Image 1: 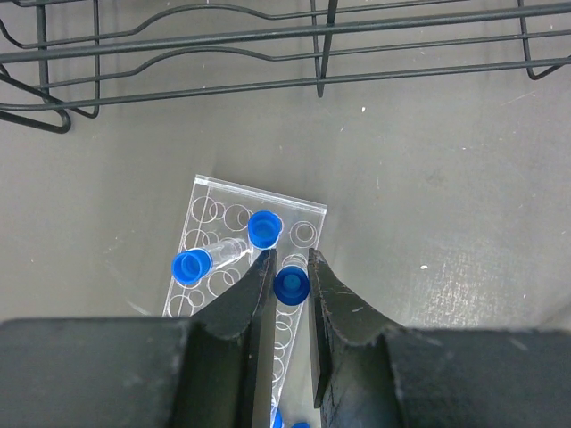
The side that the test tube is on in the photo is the left.
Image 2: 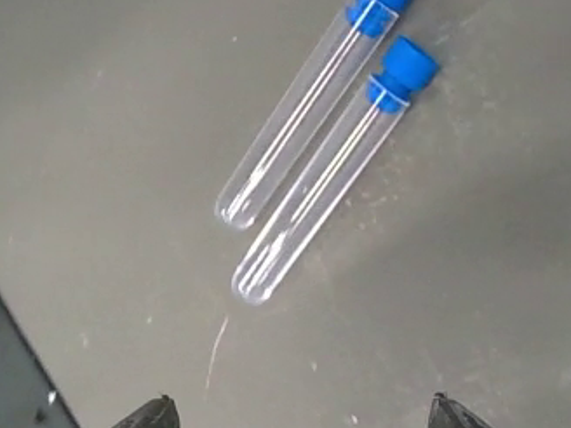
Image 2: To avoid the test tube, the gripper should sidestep left.
